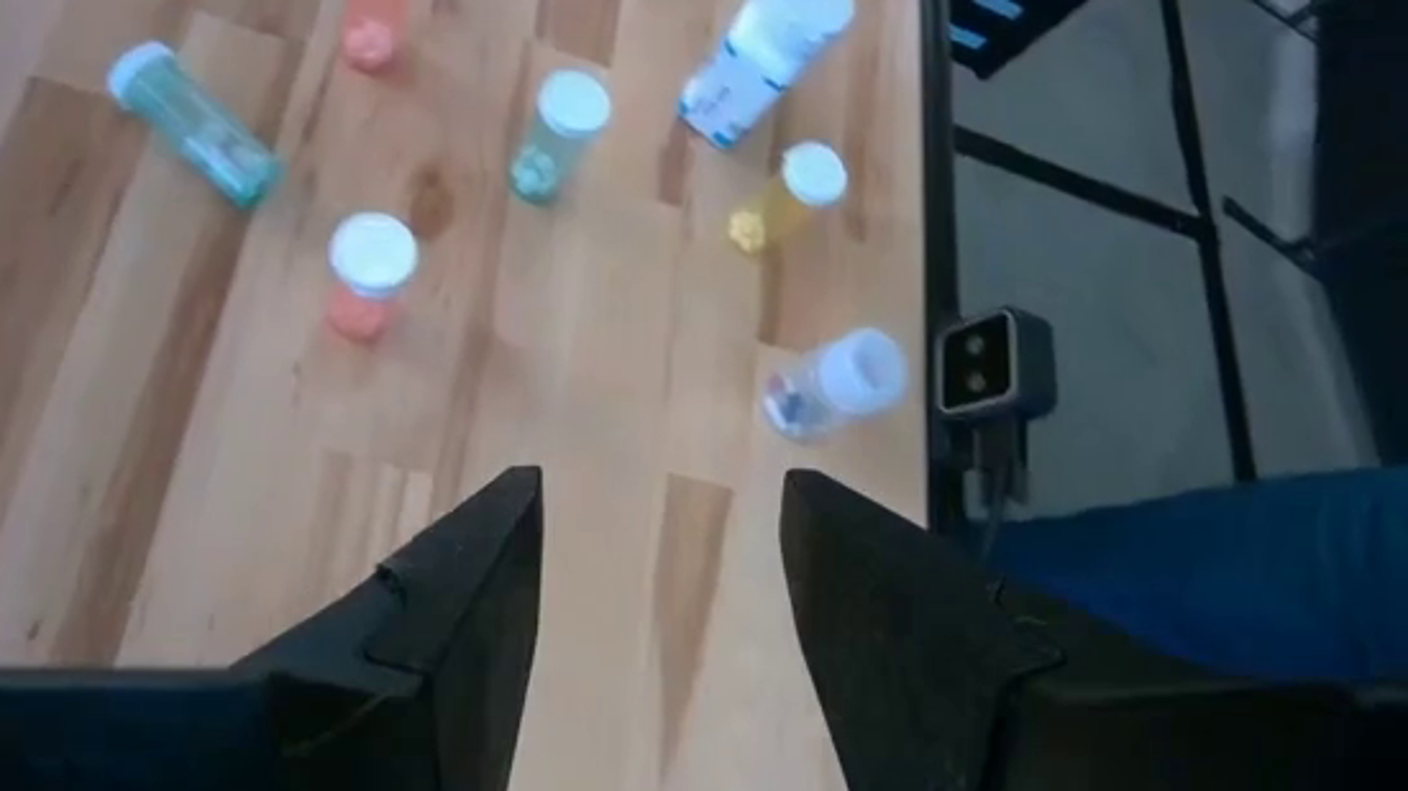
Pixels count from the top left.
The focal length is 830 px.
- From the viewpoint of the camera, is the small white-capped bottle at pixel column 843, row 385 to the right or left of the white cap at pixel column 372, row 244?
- Right
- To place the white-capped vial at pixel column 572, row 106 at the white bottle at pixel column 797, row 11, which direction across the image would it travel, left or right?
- Right
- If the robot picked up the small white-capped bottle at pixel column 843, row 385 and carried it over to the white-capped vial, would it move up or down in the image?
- Up
